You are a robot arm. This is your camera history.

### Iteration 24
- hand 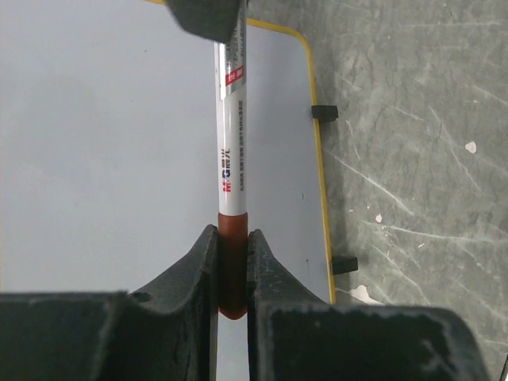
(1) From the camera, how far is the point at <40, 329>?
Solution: About 1.2 in

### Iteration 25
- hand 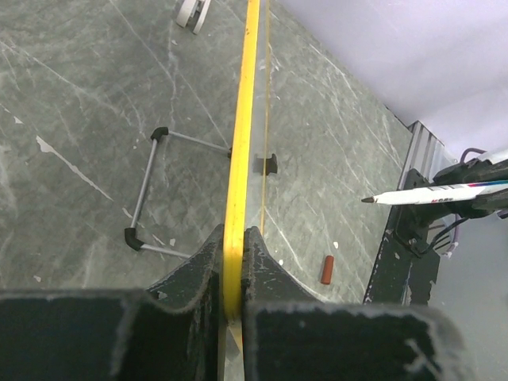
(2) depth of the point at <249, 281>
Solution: About 3.4 in
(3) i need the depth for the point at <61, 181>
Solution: About 13.5 in

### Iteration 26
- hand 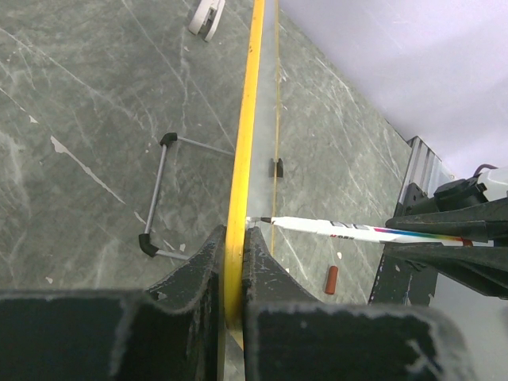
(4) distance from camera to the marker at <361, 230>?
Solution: About 8.3 in

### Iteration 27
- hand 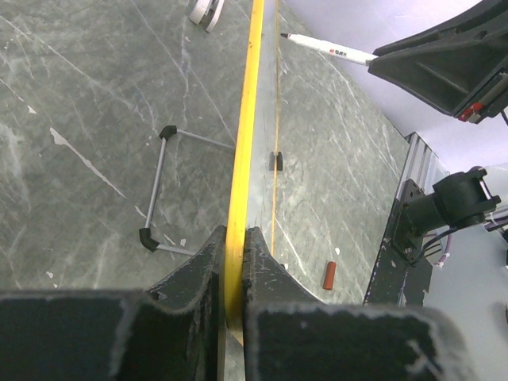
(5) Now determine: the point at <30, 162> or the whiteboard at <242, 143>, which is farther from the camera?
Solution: The point at <30, 162>
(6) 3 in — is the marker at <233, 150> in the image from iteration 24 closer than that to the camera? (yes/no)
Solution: No
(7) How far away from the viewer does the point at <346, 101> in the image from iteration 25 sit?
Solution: About 27.6 in
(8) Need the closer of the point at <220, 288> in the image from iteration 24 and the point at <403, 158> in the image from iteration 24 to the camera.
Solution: The point at <220, 288> in the image from iteration 24
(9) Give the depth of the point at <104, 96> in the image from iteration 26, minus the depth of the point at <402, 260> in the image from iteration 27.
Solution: -7.3 in
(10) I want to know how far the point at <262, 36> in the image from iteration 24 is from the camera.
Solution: About 13.4 in
